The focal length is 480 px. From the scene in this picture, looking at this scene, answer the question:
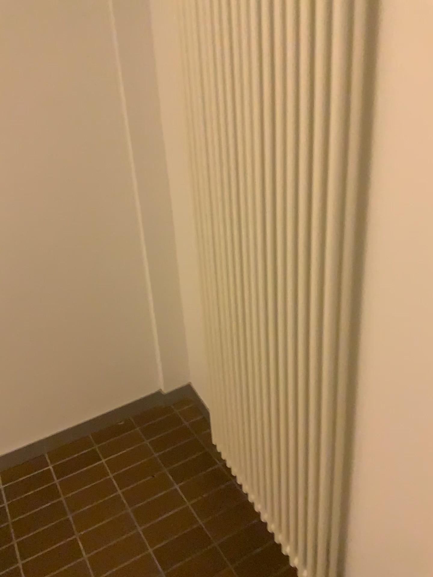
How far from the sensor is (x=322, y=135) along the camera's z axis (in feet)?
2.90

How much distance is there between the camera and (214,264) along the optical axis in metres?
1.50

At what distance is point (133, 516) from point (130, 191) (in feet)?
4.22

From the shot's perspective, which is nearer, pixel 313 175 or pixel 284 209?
pixel 313 175

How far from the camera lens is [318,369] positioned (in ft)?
3.53

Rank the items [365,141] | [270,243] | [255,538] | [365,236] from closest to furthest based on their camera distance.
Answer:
1. [365,141]
2. [365,236]
3. [270,243]
4. [255,538]

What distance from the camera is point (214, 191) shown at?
138 cm

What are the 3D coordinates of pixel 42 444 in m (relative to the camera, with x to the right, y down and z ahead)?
(-0.79, 0.74, 2.19)

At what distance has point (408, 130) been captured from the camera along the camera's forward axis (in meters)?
0.79

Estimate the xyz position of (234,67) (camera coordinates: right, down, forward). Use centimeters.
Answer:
(4, -49, 110)

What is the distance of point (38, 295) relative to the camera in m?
1.96

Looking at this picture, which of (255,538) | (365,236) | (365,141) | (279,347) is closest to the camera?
(365,141)

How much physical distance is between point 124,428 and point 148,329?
0.49m

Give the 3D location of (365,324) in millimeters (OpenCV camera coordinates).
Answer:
(319, 90, 1024)

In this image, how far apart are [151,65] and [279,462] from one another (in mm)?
1480

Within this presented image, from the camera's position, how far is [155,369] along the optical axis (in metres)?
2.38

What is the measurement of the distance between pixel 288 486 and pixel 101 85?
1.54 m

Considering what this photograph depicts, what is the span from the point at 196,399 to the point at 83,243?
0.98 meters

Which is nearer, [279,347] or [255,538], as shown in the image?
[279,347]

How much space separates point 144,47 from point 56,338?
4.00ft

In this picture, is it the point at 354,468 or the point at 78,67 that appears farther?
the point at 78,67

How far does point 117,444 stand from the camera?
2.19 m

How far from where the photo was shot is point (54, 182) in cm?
185
